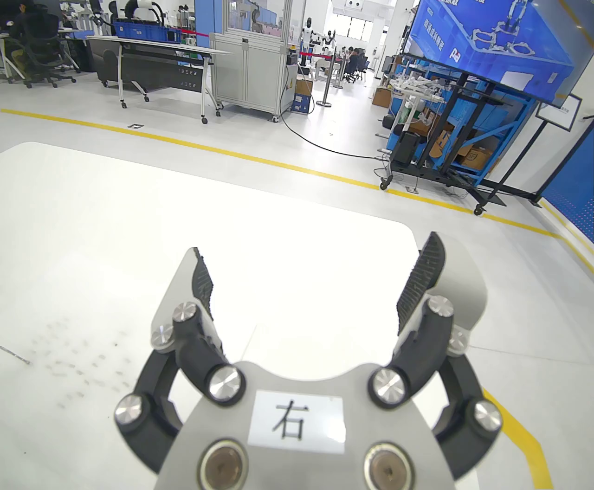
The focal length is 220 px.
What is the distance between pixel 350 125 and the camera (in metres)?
3.465

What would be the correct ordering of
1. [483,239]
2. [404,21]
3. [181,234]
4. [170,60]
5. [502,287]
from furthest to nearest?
[404,21] > [170,60] > [483,239] > [502,287] > [181,234]

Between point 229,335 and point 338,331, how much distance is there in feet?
0.475

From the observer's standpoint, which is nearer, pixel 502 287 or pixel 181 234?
pixel 181 234

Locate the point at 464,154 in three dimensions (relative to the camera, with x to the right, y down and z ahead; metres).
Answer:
(1.760, -0.847, 2.347)

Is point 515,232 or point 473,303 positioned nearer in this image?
point 473,303

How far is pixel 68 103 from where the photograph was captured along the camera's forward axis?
7.741 ft

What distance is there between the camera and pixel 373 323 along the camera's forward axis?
31.8 centimetres

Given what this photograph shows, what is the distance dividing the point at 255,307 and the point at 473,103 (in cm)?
255.2

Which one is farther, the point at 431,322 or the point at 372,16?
the point at 372,16

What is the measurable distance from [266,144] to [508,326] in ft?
8.192

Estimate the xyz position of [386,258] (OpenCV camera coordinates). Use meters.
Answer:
(0.160, 0.046, 0.415)

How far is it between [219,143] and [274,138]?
0.649m

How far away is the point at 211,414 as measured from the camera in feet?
0.168

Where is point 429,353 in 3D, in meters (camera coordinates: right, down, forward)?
(0.039, 0.037, 0.066)

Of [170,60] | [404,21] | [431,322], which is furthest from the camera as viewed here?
[404,21]

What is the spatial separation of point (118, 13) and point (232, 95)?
1.888 metres

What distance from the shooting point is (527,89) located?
4.738ft

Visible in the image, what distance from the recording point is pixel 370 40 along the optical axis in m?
5.027

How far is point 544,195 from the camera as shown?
2238mm

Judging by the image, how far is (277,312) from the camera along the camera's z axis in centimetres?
30.5

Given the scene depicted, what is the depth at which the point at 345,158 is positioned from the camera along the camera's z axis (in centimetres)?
249.7

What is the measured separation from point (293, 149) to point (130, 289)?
7.815 feet
